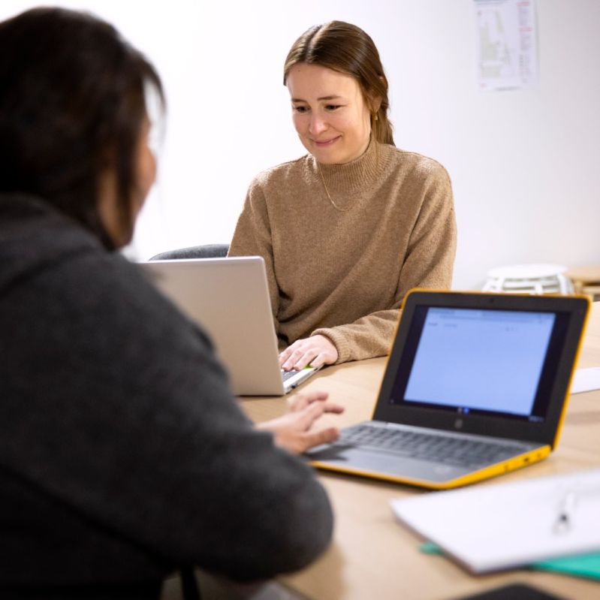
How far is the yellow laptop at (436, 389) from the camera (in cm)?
116.6
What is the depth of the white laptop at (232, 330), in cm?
151.3
